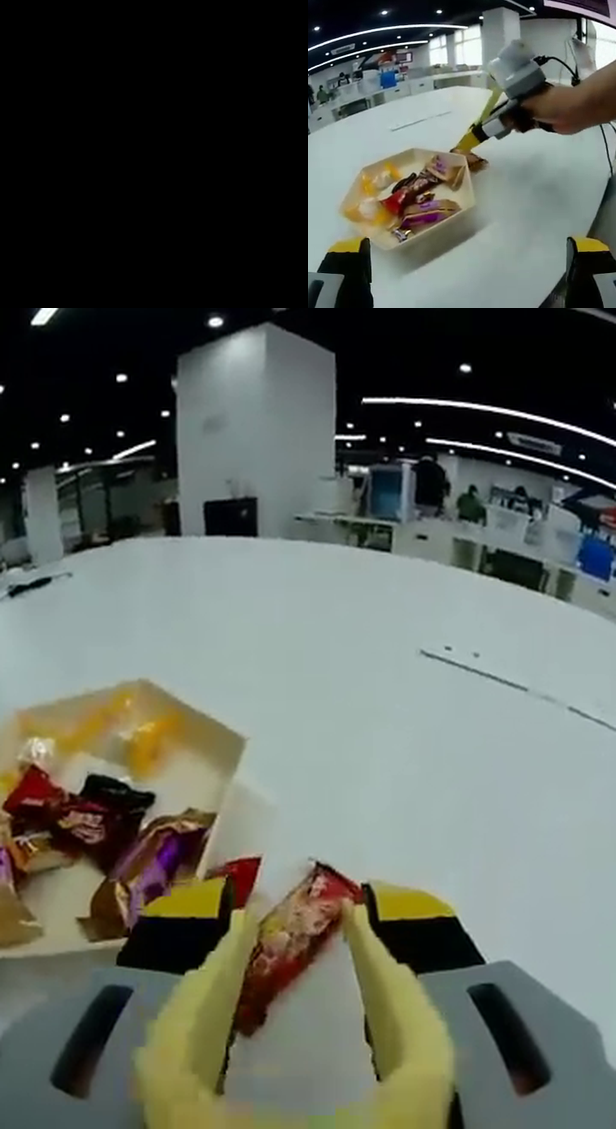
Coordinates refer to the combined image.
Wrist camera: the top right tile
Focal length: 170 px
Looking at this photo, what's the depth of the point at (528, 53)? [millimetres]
191 millimetres
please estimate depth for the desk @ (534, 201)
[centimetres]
23.6 centimetres
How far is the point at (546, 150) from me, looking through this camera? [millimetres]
370 millimetres
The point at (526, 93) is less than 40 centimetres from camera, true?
yes
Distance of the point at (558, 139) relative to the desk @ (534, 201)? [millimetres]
262 millimetres
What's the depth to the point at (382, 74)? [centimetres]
213.9 centimetres
